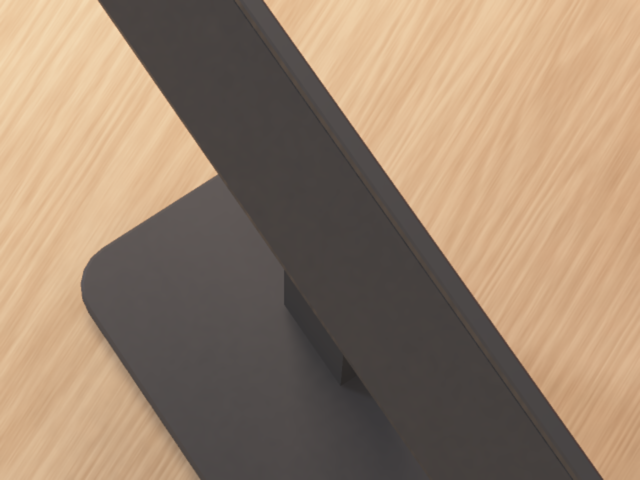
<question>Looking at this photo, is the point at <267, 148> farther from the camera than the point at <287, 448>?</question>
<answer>No.</answer>
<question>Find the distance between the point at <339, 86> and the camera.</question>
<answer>Close to 1.58 m.</answer>
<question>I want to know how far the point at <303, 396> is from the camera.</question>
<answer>About 1.53 m from the camera.</answer>
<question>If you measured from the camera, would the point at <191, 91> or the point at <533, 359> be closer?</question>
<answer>the point at <191, 91></answer>
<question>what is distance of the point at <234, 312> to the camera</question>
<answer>It's about 1.54 m away.</answer>
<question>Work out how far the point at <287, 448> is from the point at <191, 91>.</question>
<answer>Roughly 0.26 m.</answer>
